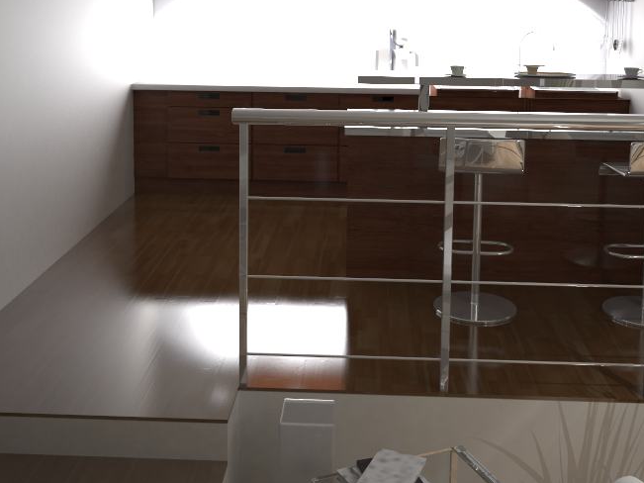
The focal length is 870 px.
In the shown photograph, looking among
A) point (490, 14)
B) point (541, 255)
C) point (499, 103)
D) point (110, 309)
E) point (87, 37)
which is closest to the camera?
point (110, 309)

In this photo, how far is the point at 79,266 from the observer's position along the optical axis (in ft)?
15.5

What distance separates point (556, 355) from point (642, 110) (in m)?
2.64

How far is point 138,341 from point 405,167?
1.57m

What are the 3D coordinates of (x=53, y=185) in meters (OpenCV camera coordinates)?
(-1.44, -0.30, 4.69)

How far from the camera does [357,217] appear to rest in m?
4.53

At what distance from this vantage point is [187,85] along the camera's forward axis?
6.03 metres

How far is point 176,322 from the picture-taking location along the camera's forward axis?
401 centimetres

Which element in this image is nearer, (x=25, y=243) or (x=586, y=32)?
(x=25, y=243)

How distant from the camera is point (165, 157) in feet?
20.5

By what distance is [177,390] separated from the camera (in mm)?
3381

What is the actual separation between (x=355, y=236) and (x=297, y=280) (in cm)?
37

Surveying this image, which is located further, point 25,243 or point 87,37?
point 87,37

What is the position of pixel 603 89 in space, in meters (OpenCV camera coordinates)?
(2.06, -1.09, 6.21)

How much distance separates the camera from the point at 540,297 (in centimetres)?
435

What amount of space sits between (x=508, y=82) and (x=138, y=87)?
9.71 ft

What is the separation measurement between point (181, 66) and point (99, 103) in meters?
1.42

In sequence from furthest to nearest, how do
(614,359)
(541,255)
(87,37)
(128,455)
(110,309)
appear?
1. (87,37)
2. (541,255)
3. (110,309)
4. (614,359)
5. (128,455)

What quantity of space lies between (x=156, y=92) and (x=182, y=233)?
50.7 inches

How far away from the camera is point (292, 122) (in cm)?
312

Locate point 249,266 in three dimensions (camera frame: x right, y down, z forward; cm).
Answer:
(-39, 13, 476)

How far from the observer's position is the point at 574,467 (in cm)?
343

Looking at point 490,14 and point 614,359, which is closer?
point 614,359
